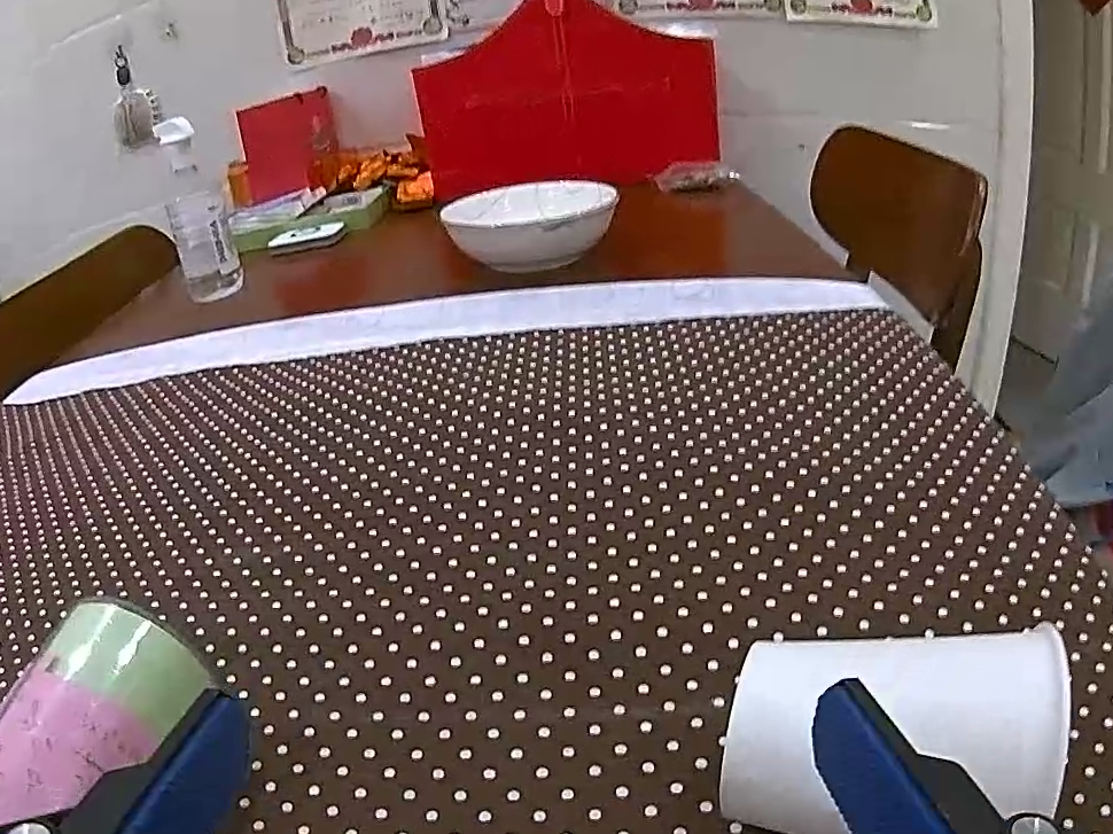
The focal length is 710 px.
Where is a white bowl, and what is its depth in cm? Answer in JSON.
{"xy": [527, 225], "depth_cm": 56.8}
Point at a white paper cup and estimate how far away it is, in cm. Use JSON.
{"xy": [927, 714], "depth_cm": 14.5}
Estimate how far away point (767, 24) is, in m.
0.913
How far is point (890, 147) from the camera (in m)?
0.739
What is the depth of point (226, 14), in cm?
92.2
